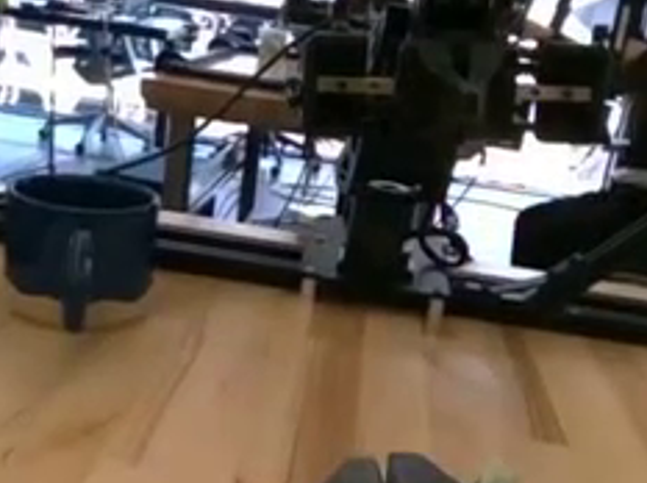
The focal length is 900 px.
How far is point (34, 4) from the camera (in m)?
4.39
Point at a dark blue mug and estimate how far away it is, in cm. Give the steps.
Pixel: (84, 217)
Opposite edges: (6, 252), (154, 252)
Span in the image = 154 - 6 = 148 px
Physical span: about 9.9 cm
Depth = focal length * physical span / span in the image = 900 * 9.9 / 148 = 60.2 cm
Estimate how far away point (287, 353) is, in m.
0.63
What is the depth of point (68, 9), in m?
4.36
